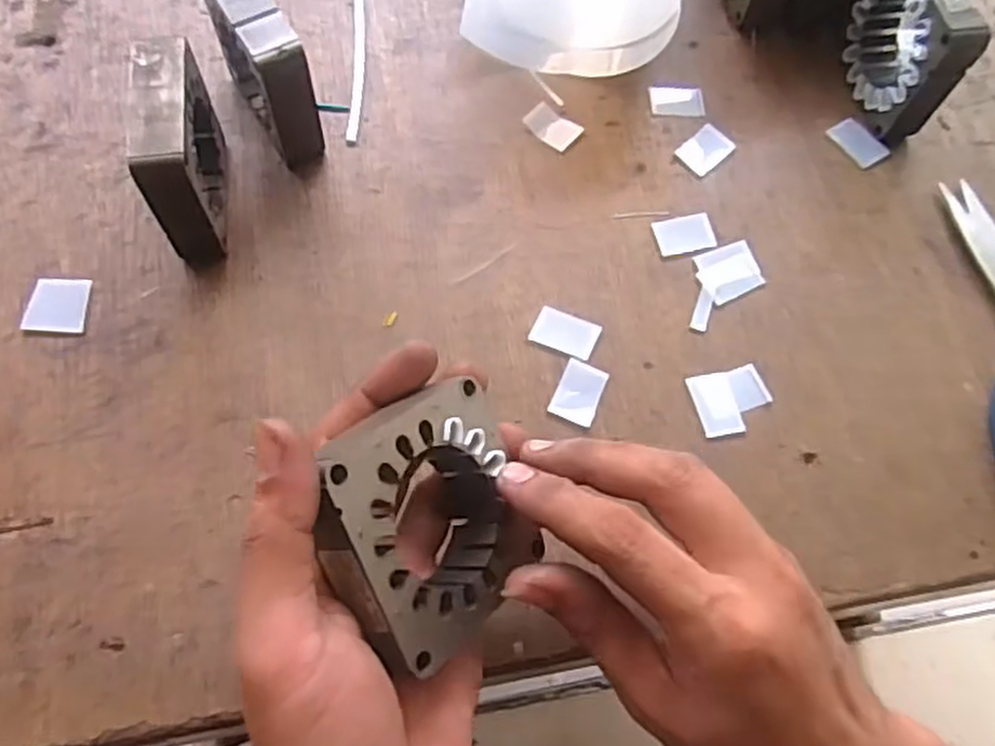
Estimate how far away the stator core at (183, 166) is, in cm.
36.5
